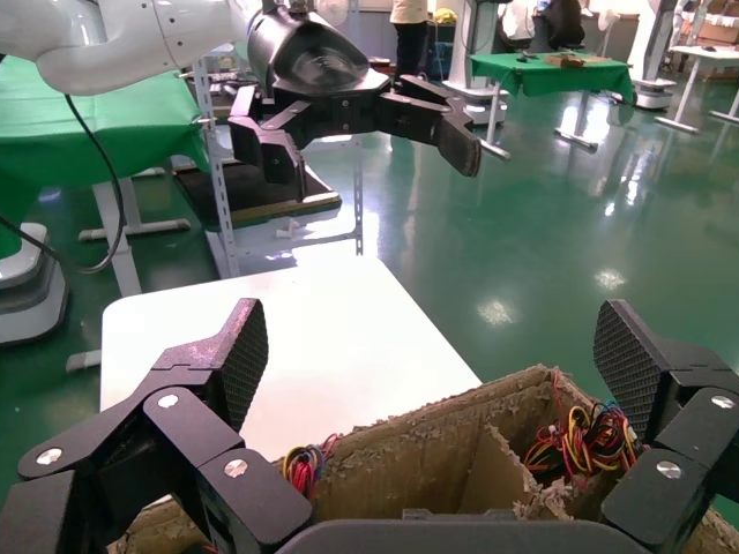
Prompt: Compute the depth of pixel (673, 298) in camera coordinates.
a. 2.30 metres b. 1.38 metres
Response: a.

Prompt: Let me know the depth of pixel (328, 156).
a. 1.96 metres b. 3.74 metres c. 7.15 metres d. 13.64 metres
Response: b.

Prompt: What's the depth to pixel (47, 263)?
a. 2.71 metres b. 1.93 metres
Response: b.

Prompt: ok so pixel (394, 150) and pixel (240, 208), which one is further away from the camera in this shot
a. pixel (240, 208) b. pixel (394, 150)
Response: b.

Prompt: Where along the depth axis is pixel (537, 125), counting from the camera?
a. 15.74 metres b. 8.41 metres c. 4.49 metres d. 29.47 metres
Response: c.

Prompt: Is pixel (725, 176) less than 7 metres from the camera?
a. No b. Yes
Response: b.

